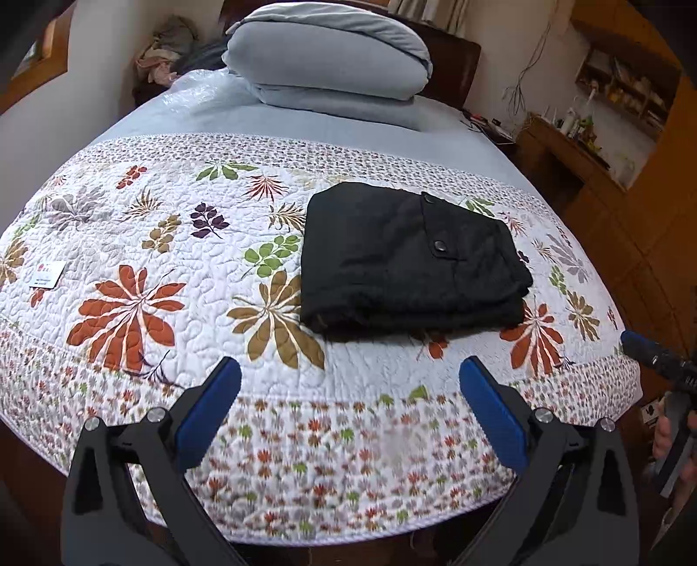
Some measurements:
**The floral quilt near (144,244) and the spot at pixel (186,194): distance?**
140 mm

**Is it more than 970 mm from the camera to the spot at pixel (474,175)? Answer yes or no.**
No

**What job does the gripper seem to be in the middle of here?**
Folding a dark garment

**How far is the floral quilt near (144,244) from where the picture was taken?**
310 mm

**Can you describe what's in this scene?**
Two black gripper arms with blue pads reach over a bed covered by a white quilt with colourful leaf and flower patterns, where a folded black garment lies. Pale bedding is stacked by the dark headboard, with wooden furniture and shelves along the right side. Part of a hand holding another dark device shows at the right edge.

